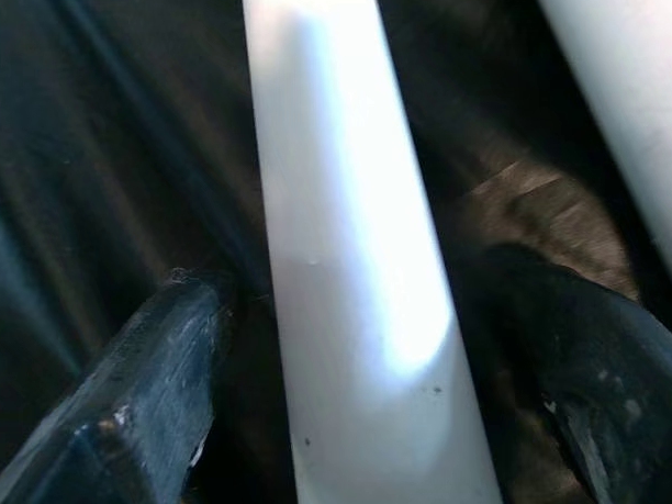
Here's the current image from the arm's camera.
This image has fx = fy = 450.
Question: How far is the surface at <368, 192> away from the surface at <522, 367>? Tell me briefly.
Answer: Just about 1.9 inches.

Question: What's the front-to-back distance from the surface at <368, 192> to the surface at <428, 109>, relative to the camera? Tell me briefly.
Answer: It's 1.0 inches deeper.

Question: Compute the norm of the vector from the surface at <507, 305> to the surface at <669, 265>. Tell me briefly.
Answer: About 1.3 inches.

